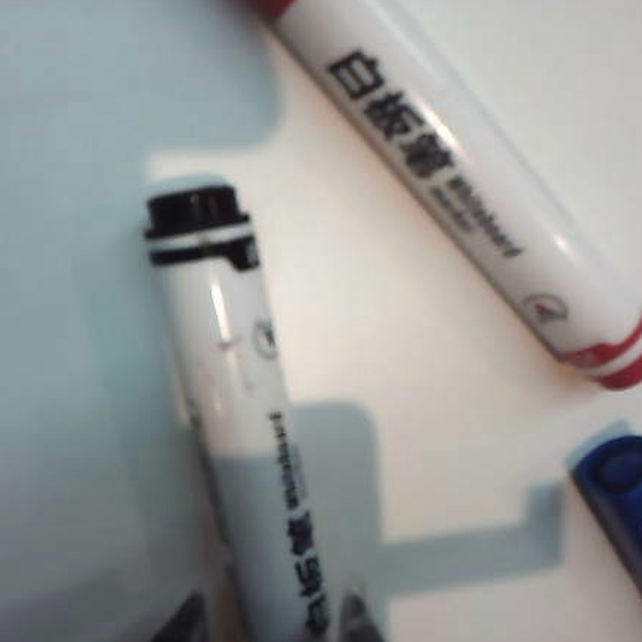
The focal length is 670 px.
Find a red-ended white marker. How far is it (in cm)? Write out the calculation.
Position in the image: (376, 65)
Endpoints: (427, 207), (507, 139)
Size in pixels = sqrt((507 - 427)^2 + (207 - 139)^2) = 105 px
Physical size ≈ 1.5 cm
Depth = focal length * physical size / size in pixels = 670 * 1.5 / 105 = 9.6 cm
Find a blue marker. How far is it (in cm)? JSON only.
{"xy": [626, 480], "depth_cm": 11.8}
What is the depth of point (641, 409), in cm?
12.9
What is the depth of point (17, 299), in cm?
9.8
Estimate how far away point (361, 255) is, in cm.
11.0
